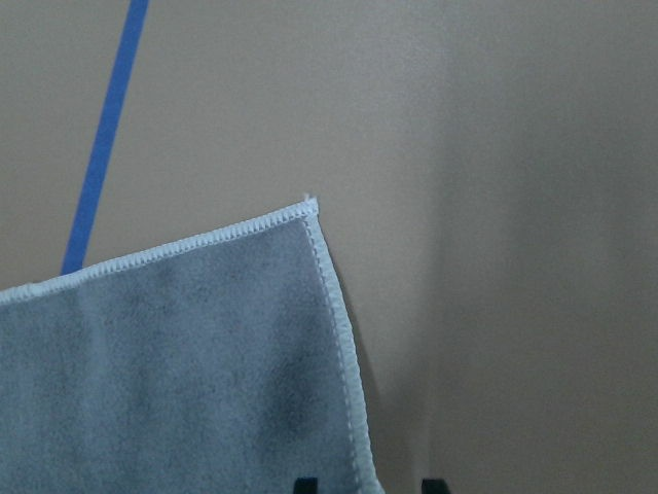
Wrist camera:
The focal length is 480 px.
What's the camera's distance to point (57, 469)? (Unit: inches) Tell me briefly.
The camera is separated from point (57, 469) by 7.6 in.
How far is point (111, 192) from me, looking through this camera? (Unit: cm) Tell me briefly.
Along the camera's viewing axis, point (111, 192) is 21.5 cm out.
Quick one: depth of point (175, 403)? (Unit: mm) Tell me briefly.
From the viewpoint of this photo, point (175, 403) is 189 mm away.
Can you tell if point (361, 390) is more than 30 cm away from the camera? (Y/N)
N.
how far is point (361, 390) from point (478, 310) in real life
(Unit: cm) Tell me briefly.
The real-world distance between point (478, 310) and point (361, 390) is approximately 5.3 cm.
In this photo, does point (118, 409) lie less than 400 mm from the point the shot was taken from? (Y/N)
Y.
